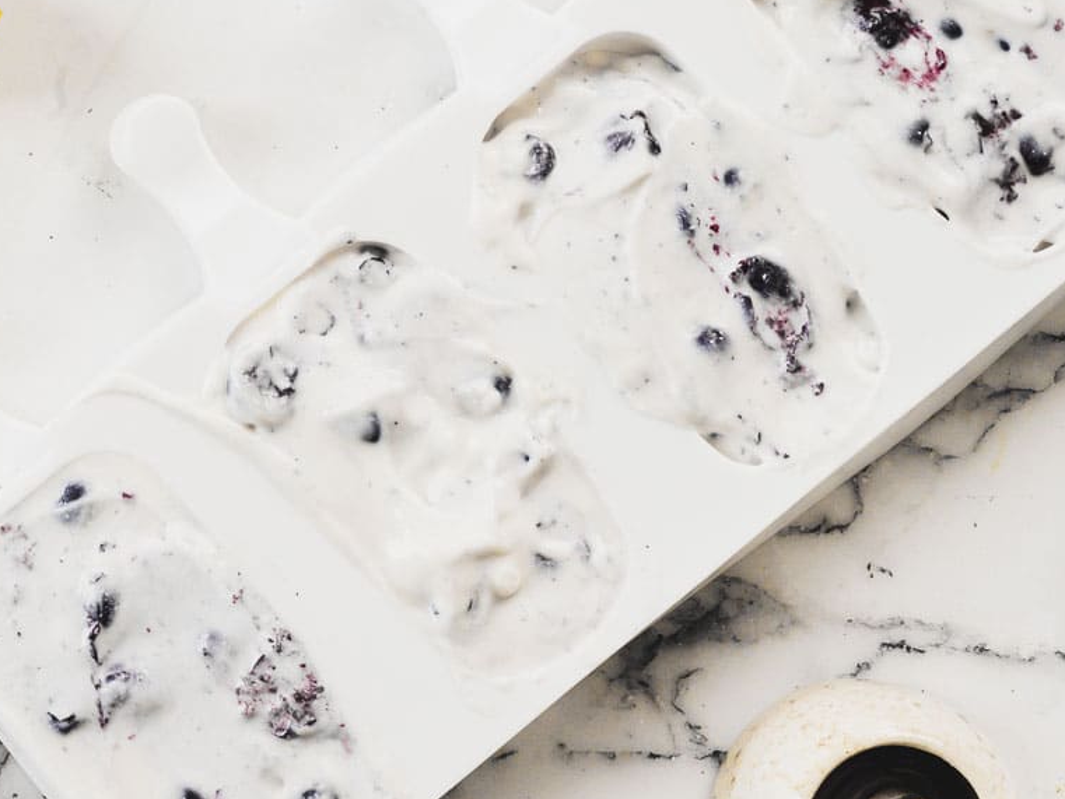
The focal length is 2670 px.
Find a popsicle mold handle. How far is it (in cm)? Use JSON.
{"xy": [205, 196], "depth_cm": 50.5}
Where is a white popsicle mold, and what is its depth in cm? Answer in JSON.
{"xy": [437, 225], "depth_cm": 48.9}
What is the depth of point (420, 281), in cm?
48.9
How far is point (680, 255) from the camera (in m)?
0.486
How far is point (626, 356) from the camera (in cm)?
48.5
